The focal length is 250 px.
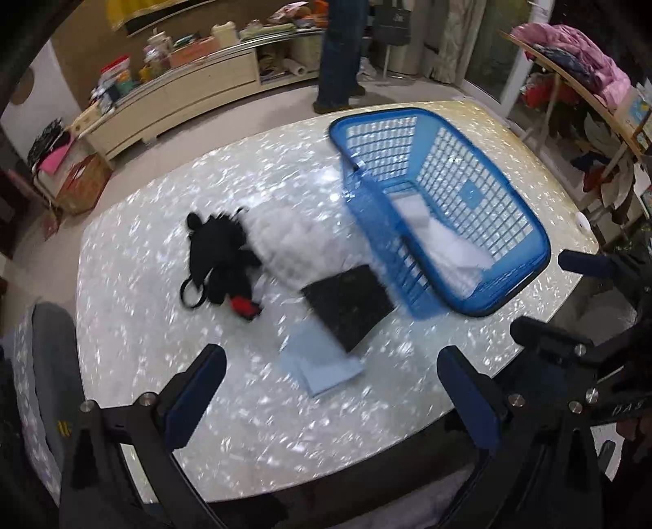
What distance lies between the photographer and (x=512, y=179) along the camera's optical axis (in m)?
0.428

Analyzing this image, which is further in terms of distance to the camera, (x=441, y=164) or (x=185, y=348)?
(x=441, y=164)

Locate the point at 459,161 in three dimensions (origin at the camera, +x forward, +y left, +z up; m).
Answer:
(0.296, -0.184, 0.157)

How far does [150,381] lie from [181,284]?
0.513 ft

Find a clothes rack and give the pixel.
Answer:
[578,89]

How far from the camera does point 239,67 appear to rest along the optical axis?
41.24 inches

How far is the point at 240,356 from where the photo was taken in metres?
0.289

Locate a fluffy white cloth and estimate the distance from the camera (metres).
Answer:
(294, 243), 0.322 metres

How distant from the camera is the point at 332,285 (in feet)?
1.002

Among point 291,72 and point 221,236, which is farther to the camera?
point 291,72

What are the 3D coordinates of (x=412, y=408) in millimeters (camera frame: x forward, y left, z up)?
(263, -102, -168)

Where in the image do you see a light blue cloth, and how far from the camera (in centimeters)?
(321, 361), 28.7 centimeters

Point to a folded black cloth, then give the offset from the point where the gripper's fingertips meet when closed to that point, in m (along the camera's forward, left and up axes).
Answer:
[350,305], offset (0.167, -0.025, -0.005)

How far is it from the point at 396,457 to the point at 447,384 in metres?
0.717

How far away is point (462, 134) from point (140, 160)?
1.650 metres

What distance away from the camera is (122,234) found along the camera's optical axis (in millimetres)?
364

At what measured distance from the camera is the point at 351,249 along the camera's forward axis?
13.63 inches

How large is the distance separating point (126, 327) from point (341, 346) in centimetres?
33.9

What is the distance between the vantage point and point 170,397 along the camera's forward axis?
65 mm

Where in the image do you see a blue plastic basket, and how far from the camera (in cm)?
(525, 227), 23.3 cm

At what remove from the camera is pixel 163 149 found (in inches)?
44.01

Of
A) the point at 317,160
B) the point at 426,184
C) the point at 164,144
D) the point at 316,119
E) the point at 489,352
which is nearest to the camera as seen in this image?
the point at 489,352
